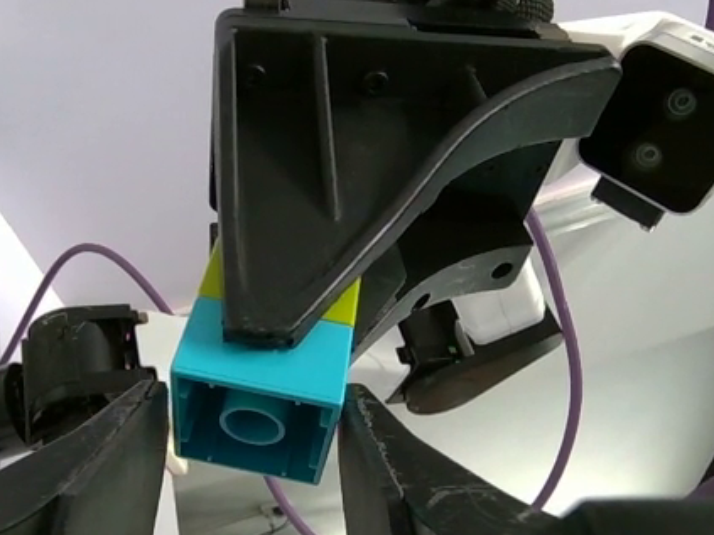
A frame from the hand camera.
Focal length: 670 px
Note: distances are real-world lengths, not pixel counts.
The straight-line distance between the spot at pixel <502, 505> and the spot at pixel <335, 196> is 81 millimetres.
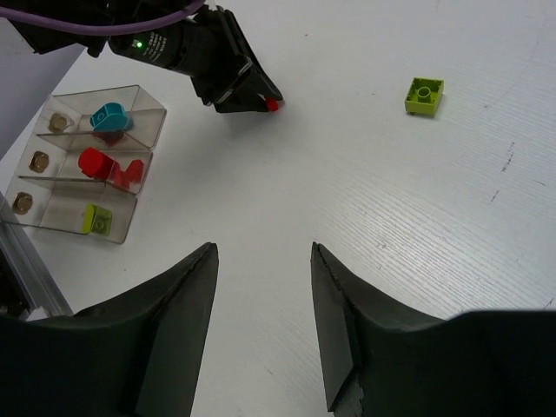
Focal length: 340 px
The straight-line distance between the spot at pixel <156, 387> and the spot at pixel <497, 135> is 383 millimetres.
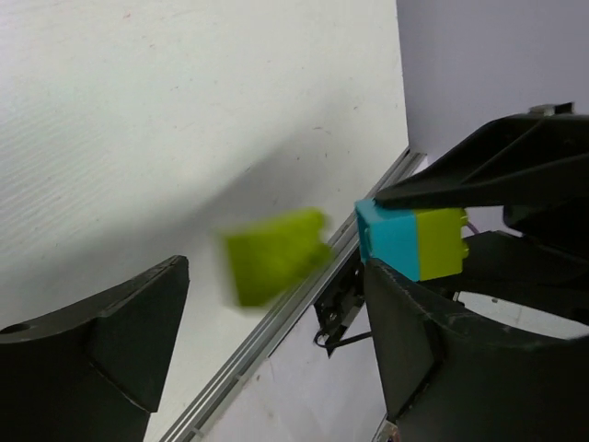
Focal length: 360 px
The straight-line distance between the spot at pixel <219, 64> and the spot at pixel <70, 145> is 133 millimetres.
